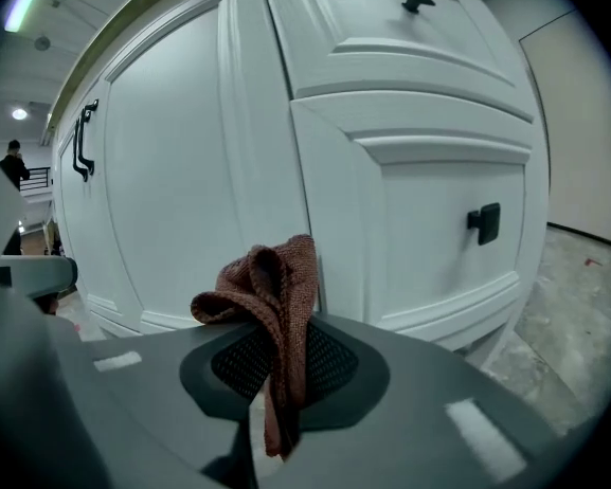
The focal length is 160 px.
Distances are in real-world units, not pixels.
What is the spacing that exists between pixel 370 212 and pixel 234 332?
0.104m

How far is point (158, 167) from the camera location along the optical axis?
0.317ft

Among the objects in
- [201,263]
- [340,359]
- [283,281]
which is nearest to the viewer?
[340,359]

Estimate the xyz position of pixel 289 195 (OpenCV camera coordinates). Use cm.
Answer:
(-1.0, -3.1, 9.9)

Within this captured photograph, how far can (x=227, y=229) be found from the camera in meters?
0.110

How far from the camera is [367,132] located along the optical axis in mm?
83

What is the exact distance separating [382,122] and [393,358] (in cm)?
12.4

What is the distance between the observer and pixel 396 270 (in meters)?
0.111

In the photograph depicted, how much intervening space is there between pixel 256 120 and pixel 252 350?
0.138 m

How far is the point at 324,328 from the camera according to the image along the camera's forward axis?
0.081 metres

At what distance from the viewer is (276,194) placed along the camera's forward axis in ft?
0.324

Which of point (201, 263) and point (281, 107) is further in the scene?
point (201, 263)

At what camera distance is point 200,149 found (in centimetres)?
9.2

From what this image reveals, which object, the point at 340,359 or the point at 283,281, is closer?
the point at 340,359

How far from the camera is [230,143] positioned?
9.0 centimetres

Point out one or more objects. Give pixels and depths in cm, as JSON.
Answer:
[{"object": "cloth", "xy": [268, 318], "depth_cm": 8.0}, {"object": "door panel", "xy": [179, 180], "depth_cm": 10.0}]

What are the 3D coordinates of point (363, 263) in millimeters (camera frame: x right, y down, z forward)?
(40, 13, 109)

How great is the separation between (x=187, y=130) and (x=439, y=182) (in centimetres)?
19.0
